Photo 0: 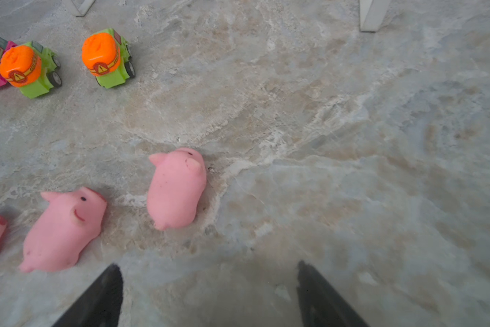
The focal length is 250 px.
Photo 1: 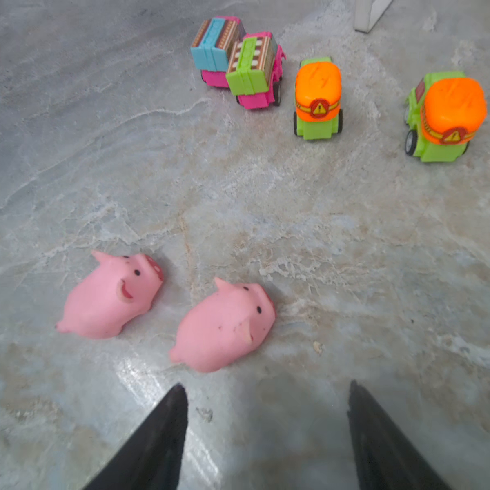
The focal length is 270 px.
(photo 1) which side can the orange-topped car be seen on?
Right
